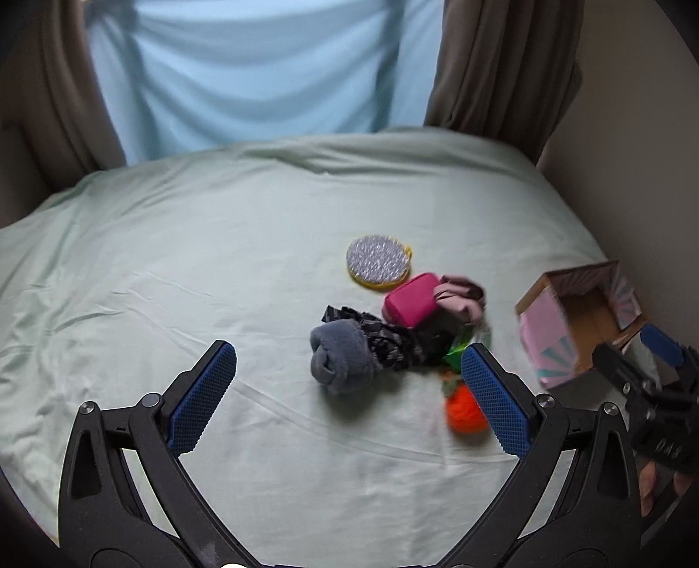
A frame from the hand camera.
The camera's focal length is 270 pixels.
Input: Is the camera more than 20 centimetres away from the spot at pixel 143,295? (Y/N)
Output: Y
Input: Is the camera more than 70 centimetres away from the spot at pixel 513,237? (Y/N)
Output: N
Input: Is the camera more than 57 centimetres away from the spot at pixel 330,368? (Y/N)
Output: N
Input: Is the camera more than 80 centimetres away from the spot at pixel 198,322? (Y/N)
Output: N
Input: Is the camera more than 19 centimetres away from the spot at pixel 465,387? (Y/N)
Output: Y
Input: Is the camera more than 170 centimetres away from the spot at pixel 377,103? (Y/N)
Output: N
